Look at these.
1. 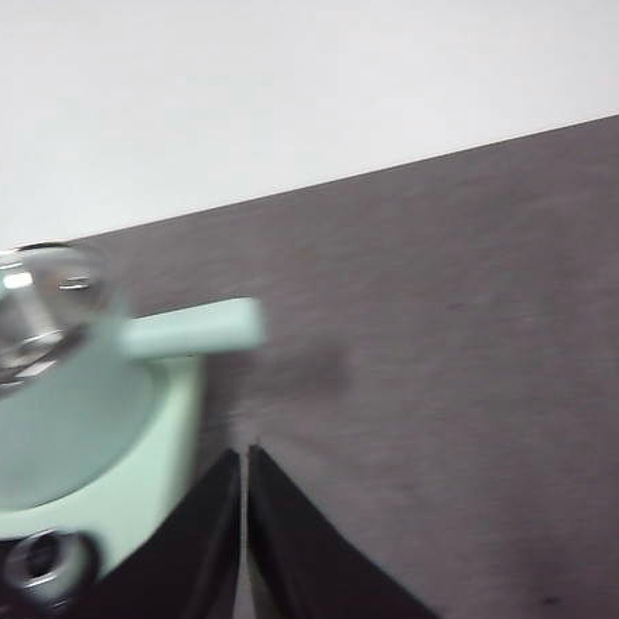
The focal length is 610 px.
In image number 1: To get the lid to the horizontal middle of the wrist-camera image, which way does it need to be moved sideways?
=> right
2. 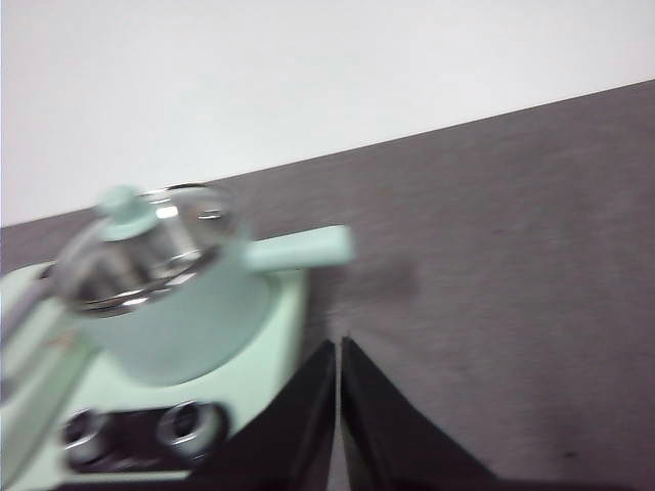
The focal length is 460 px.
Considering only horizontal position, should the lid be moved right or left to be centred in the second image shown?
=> right
